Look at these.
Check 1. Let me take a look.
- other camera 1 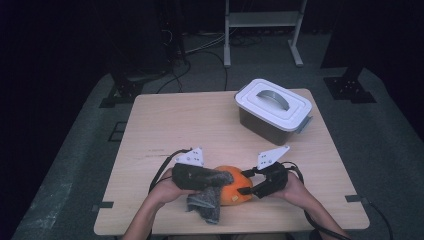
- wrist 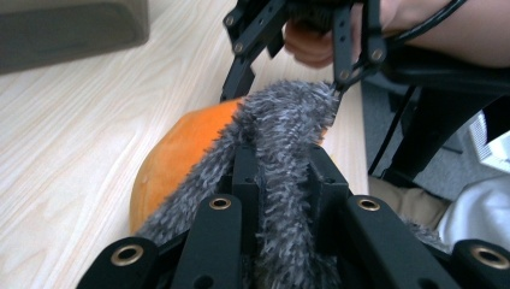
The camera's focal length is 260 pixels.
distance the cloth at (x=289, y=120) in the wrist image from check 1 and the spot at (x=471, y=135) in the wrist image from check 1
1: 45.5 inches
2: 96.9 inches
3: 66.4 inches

3

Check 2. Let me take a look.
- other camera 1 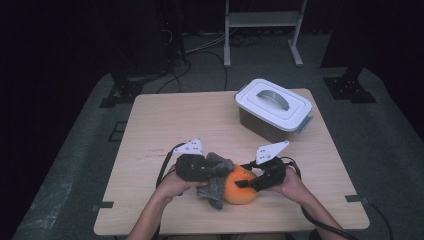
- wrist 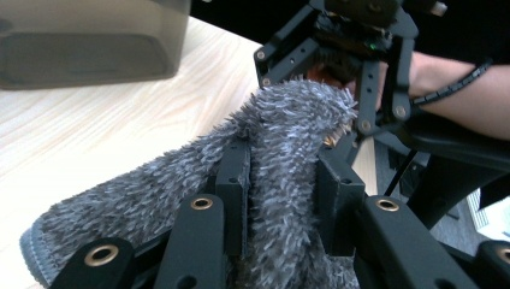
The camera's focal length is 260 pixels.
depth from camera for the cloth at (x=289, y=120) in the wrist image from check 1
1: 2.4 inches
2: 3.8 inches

2

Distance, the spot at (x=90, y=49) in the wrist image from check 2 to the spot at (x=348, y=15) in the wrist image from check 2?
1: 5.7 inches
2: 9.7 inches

2

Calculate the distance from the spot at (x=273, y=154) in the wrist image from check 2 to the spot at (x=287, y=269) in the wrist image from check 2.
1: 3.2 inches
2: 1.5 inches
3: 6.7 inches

2

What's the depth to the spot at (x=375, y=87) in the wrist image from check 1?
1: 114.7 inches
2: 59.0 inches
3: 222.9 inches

2

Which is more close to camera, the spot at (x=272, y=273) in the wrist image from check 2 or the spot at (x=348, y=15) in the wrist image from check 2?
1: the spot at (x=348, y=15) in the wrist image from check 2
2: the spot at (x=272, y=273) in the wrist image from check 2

2

